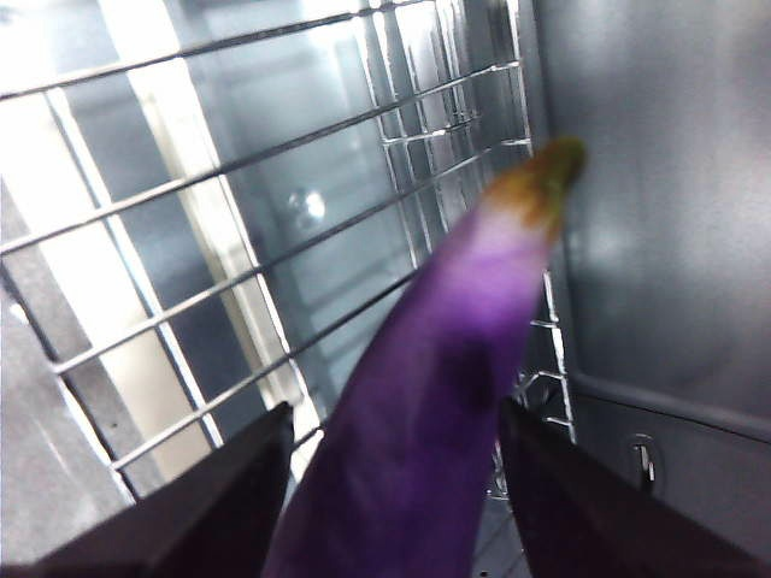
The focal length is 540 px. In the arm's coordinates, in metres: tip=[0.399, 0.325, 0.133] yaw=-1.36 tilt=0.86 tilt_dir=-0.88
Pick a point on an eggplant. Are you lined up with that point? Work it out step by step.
Eggplant: at (434, 411)
Where the gripper would land if lowered vertically: (399, 417)
Offset right in the picture ≈ -0.001 m
Offset up in the picture ≈ 0.003 m
Picture right, in the arm's axes = (cos(yaw), sin(yaw)) = (cos(-1.36), sin(-1.36)) = (0.209, -0.978)
Picture up, in the arm's axes = (-sin(yaw), cos(yaw)) = (0.978, 0.209)
Move = offset right · picture right + offset up · picture up = -0.001 · (0.209, -0.978) + 0.003 · (0.978, 0.209) = (0.003, 0.002) m
Goal = tip + move = (0.399, 0.325) + (0.003, 0.002) = (0.402, 0.327) m
Distance to move = √(0.003² + 0.002²) = 0.004 m
Lined up (within 0.02 m)? 0.004 < 0.02, so yes
